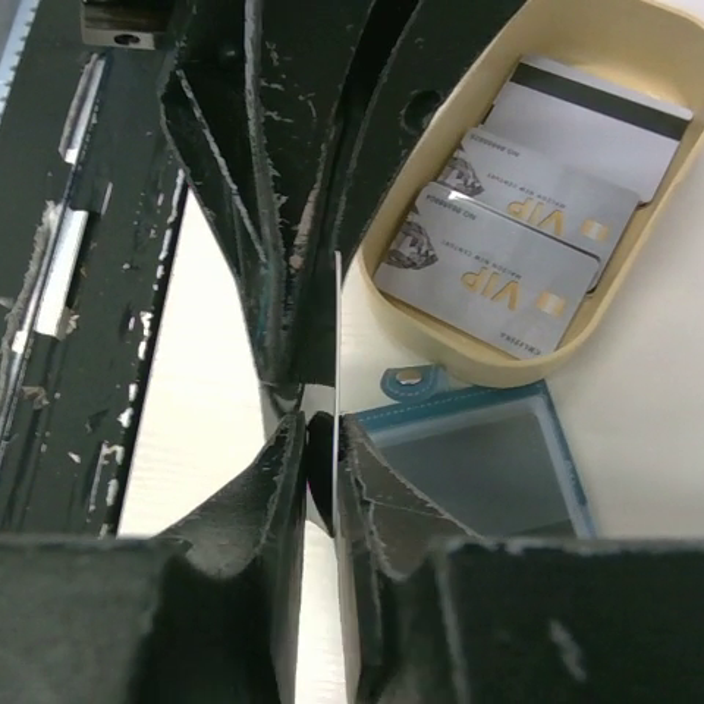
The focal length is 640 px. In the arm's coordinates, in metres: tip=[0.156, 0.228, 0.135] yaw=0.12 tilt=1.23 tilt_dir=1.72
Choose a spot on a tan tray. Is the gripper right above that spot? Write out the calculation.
Tan tray: pixel (628, 40)
Spot straight below the gripper: (351, 493)
Offset right in the image: about 0.135 m
Offset up in the image: about 0.201 m
Image right, in the arm's axes = (cos(yaw), sin(yaw)) = (cos(0.12), sin(0.12)) = (0.993, 0.120)
Image up, in the arm's axes = (-sin(yaw), cos(yaw)) = (-0.120, 0.993)
Move = offset right * image right + offset up * image up = 0.135 * (0.993, 0.120) + 0.201 * (-0.120, 0.993) = (0.110, 0.216) m
Goal = tip + move = (0.156, 0.228) + (0.110, 0.216) = (0.266, 0.444) m
Length of the move = sqrt(0.110^2 + 0.216^2) = 0.242 m
Lined up (within 0.02 m)? 0.242 >= 0.02, so no
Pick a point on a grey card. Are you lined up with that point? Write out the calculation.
Grey card: pixel (473, 267)
Spot straight below the gripper: (351, 493)
Offset right in the image: about 0.057 m
Offset up in the image: about 0.096 m
Image right, in the arm's axes = (cos(yaw), sin(yaw)) = (cos(0.12), sin(0.12)) = (0.993, 0.120)
Image up, in the arm's axes = (-sin(yaw), cos(yaw)) = (-0.120, 0.993)
Move = offset right * image right + offset up * image up = 0.057 * (0.993, 0.120) + 0.096 * (-0.120, 0.993) = (0.045, 0.102) m
Goal = tip + move = (0.156, 0.228) + (0.045, 0.102) = (0.201, 0.330) m
Length of the move = sqrt(0.045^2 + 0.102^2) = 0.111 m
Lined up (within 0.02 m)? 0.111 >= 0.02, so no
